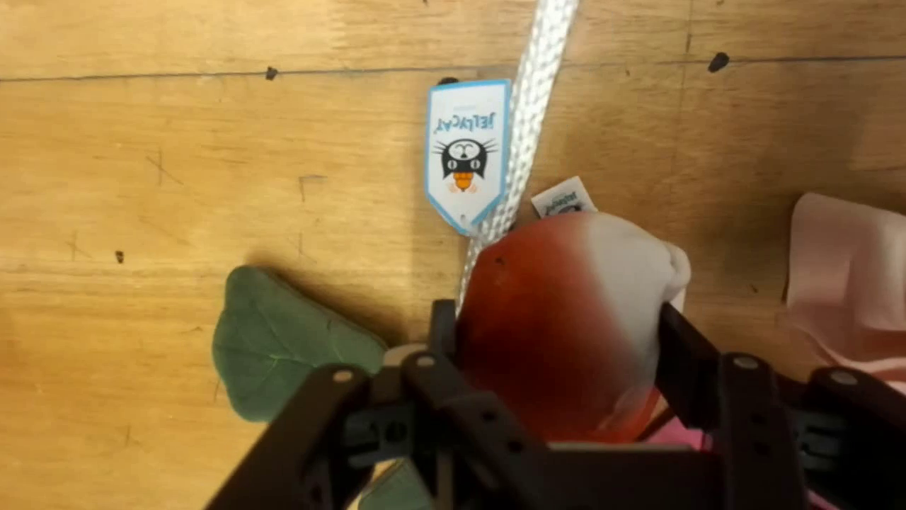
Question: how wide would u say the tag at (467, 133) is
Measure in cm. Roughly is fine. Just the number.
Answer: 3

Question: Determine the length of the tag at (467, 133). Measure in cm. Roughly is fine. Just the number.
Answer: 5

